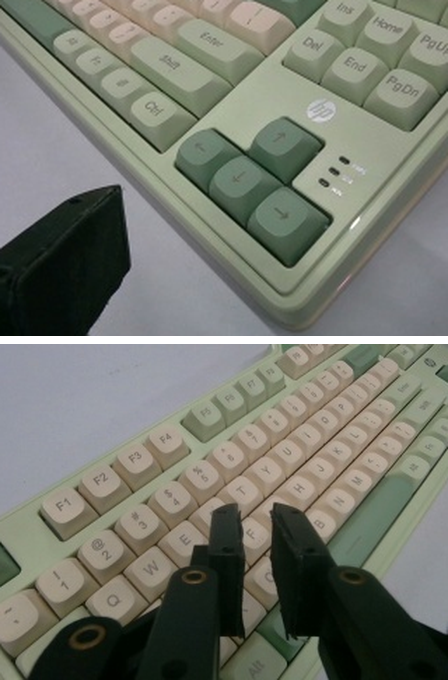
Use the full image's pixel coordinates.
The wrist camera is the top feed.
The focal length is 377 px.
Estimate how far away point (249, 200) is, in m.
0.112
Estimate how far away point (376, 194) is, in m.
0.112
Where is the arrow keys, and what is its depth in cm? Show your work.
Pixel: (254, 175)
Opposite edges: (223, 207), (260, 168)
Span in the image = sqrt((260 - 223)**2 + (207 - 168)**2) = 54 px
Actual span ~ 1.6 cm
Distance = focal length * actual span / span in the image = 377 * 1.6 / 54 = 11.2 cm
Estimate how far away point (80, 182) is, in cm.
16.4
